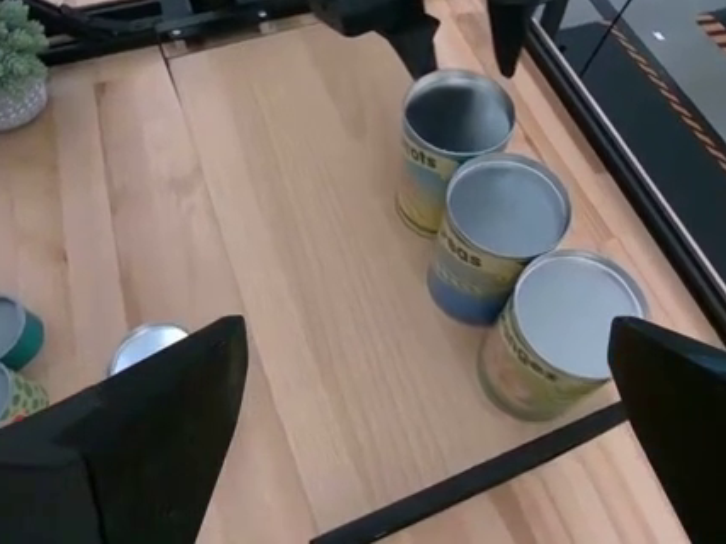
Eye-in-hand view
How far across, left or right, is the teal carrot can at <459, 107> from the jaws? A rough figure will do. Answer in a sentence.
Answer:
Compared with the fingertips, the teal carrot can at <459, 107> sits off to the side by 3 centimeters to the right.
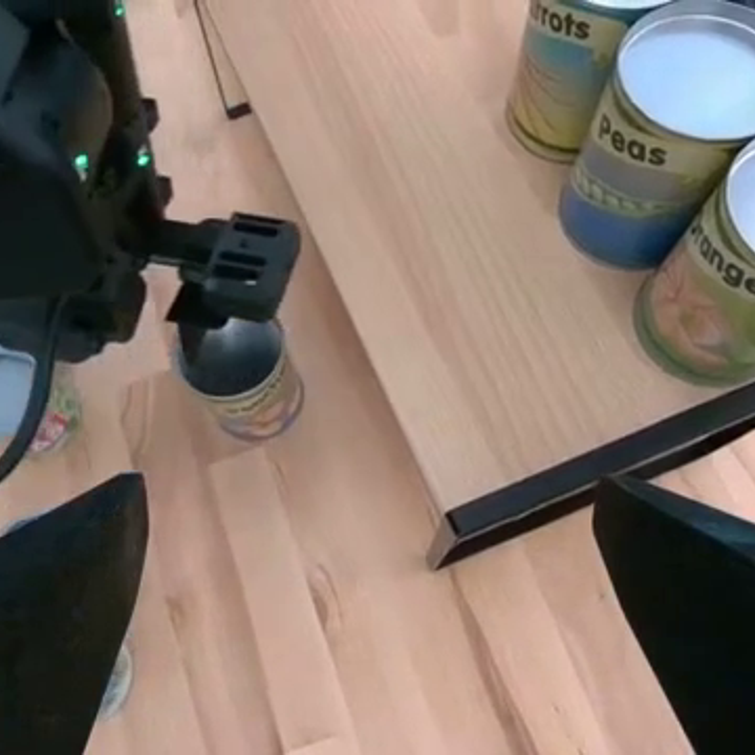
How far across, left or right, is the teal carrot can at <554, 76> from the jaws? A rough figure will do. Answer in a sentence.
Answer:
Compared with the fingertips, the teal carrot can at <554, 76> sits off to the side by 10 centimeters to the right.
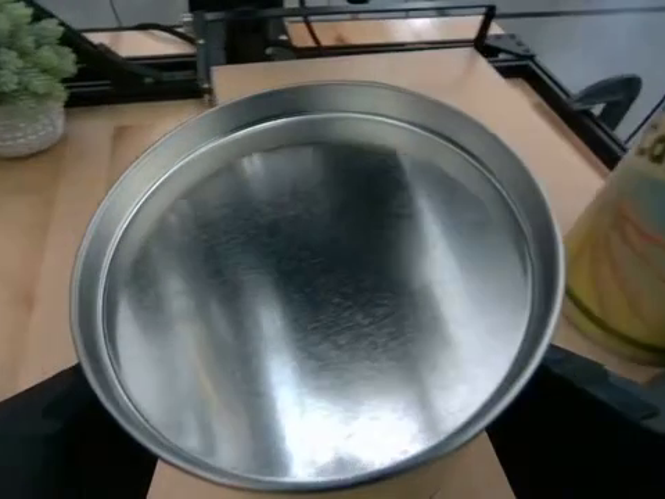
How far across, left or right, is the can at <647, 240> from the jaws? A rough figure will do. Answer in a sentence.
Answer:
Compared with the fingertips, the can at <647, 240> sits off to the side by 11 centimeters to the right.
